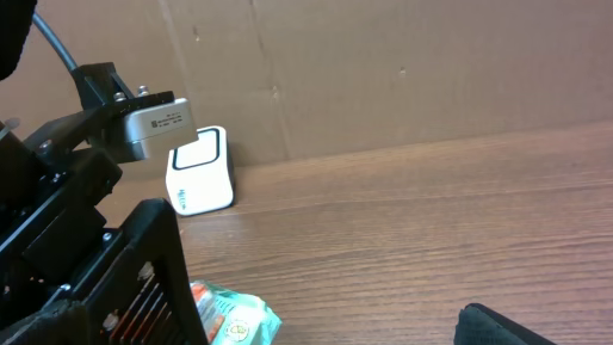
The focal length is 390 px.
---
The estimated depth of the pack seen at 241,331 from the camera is 19 cm.
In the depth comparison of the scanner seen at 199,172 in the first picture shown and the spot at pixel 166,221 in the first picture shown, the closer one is the spot at pixel 166,221 in the first picture shown.
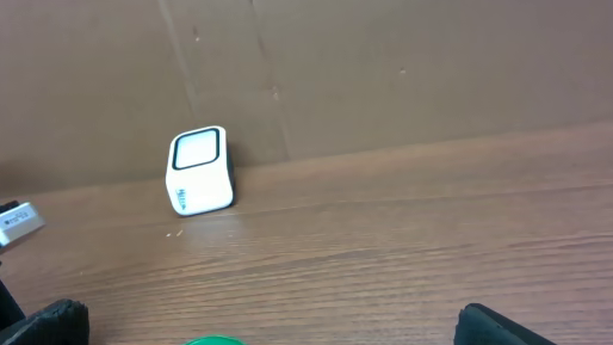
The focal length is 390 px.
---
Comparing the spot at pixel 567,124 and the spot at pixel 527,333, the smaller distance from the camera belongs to the spot at pixel 527,333.
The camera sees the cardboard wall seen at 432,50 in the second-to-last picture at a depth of 55 cm.
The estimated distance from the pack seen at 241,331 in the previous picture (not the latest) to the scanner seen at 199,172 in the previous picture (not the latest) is 36 cm.
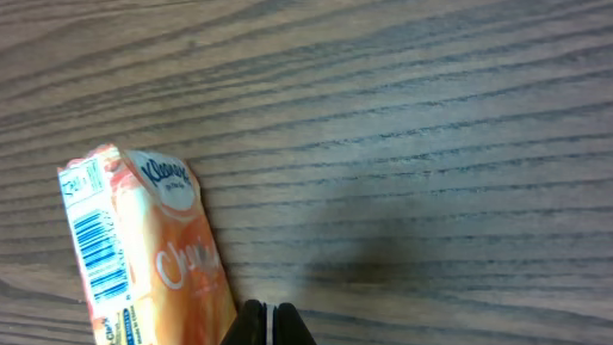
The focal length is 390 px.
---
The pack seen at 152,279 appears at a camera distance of 10 cm.
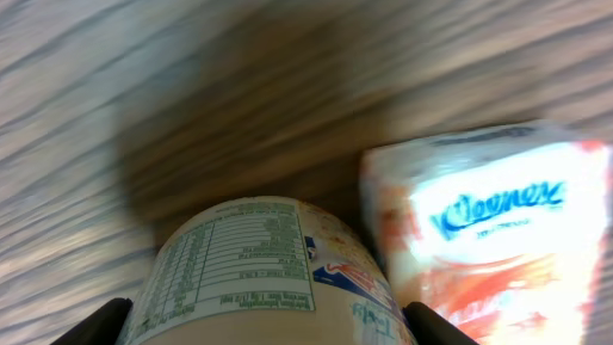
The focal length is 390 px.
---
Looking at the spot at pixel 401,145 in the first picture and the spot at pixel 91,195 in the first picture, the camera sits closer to the spot at pixel 91,195 in the first picture.
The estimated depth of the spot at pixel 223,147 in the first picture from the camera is 56 cm.
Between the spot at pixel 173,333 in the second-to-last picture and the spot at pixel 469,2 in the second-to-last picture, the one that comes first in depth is the spot at pixel 173,333 in the second-to-last picture.
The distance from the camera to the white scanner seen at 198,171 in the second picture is 52 cm.
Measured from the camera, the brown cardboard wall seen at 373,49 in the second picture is 55 cm away.
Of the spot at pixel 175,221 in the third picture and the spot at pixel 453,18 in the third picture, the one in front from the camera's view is the spot at pixel 175,221 in the third picture.
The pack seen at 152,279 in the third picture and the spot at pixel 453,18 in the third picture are 14 cm apart.
